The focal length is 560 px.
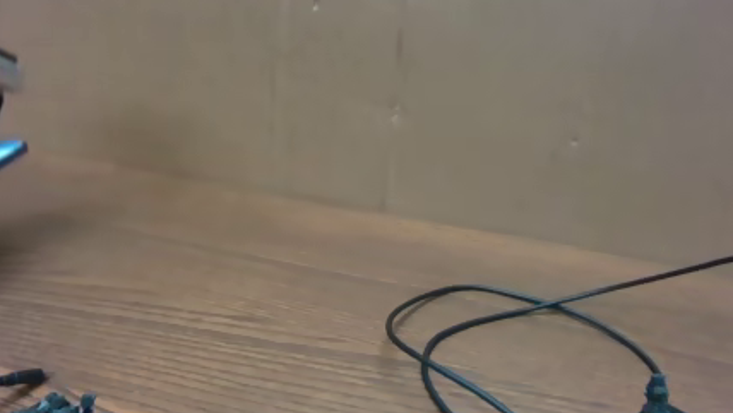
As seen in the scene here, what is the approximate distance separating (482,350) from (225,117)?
1.426ft

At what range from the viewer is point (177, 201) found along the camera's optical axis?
2.156 feet

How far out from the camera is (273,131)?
678mm

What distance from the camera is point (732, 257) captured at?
0.564 metres

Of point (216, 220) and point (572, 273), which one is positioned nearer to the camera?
point (572, 273)

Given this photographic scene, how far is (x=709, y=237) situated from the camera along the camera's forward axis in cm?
56.7

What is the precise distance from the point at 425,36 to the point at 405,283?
0.861ft

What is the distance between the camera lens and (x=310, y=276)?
0.514 m

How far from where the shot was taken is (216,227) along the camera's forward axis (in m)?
0.599

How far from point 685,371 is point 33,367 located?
476 millimetres

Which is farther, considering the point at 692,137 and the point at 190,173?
the point at 190,173

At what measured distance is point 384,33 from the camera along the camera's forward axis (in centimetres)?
60.2

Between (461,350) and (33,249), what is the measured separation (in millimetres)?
410

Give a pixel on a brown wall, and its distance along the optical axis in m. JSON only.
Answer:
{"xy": [509, 57], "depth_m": 0.571}

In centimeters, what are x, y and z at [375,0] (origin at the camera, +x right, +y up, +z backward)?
(1.0, 21.7, -59.3)

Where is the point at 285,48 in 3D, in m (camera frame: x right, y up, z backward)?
(-0.093, 0.180, -0.641)

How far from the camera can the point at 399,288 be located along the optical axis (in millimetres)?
504

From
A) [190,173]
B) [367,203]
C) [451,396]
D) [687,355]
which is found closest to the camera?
[451,396]
